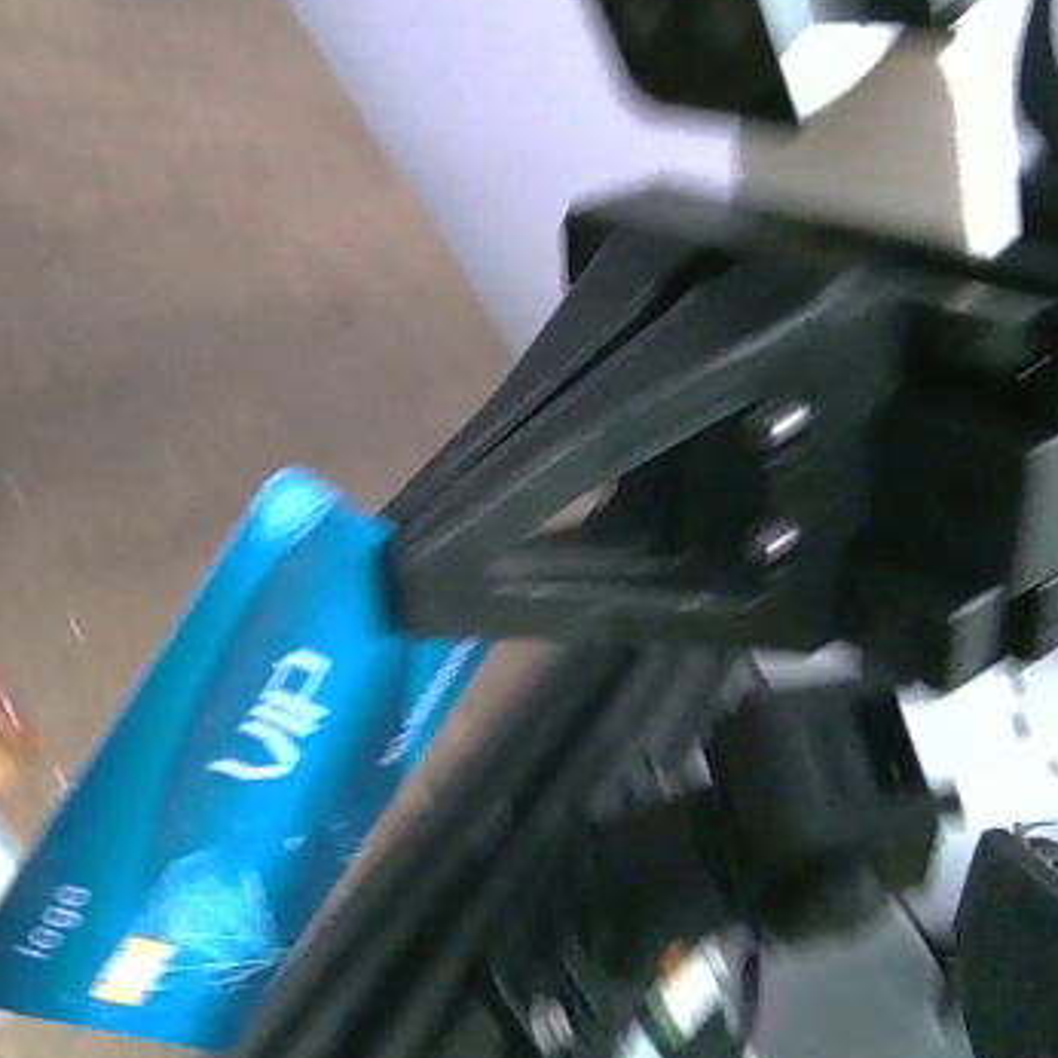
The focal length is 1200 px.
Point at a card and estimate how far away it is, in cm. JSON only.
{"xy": [279, 720], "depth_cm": 17.2}
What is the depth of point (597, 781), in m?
0.548
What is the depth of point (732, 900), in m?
0.447
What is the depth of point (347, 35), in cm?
79.7
